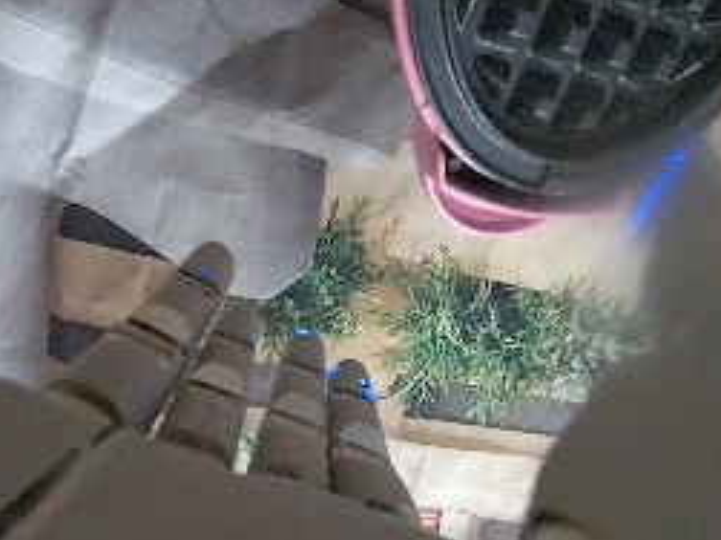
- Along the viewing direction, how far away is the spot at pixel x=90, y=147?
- approx. 422 mm
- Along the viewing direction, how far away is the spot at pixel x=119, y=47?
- approx. 408 mm
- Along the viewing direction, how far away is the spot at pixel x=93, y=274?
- approx. 428 mm
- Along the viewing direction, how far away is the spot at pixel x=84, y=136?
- approx. 418 mm
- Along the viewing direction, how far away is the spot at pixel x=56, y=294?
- approx. 426 mm
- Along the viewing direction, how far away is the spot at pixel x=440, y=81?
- approx. 149 mm
